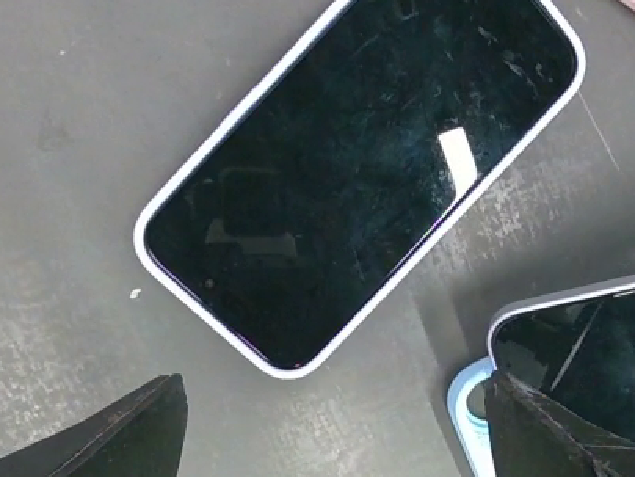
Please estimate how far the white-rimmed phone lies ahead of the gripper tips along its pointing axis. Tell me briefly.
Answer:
3 inches forward.
